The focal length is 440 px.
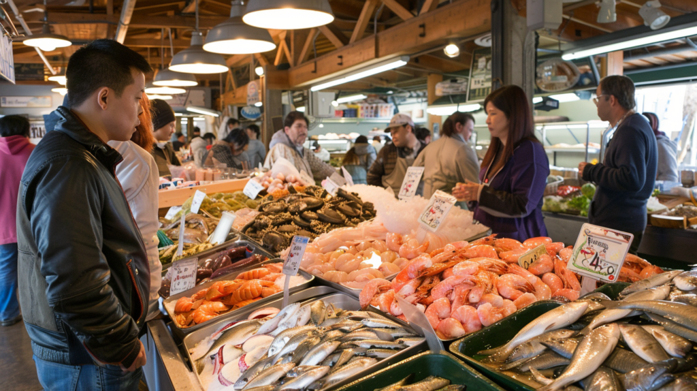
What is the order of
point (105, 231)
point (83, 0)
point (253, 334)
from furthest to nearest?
point (83, 0) → point (253, 334) → point (105, 231)

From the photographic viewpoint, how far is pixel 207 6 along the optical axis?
11.4 metres

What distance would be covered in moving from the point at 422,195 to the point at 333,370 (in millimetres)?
4525

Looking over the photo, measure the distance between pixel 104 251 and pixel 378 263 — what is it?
1520mm

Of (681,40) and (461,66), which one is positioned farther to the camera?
(461,66)

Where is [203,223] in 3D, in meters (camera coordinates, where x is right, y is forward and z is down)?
(-1.31, 3.98, 0.25)

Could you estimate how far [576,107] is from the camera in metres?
11.5

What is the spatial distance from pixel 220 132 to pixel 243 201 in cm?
758

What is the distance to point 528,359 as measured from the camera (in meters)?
1.32

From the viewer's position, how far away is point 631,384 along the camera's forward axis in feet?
3.55

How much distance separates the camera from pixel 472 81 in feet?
19.1

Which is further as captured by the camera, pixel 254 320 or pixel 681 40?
pixel 681 40

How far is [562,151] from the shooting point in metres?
10.8

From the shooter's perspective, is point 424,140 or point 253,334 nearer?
point 253,334

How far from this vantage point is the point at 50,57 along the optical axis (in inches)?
564

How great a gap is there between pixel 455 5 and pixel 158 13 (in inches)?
353

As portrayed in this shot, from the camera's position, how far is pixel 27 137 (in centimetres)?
506

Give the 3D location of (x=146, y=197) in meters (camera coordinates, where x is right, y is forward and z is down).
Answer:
(-0.95, 2.08, 0.01)

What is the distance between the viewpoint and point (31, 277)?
1563 mm

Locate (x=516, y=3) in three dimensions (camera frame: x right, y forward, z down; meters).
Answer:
(1.72, 4.53, -1.98)

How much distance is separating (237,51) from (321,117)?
20.2 feet

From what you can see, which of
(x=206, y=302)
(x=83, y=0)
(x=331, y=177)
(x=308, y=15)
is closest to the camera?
(x=206, y=302)

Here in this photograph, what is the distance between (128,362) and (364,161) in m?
6.92
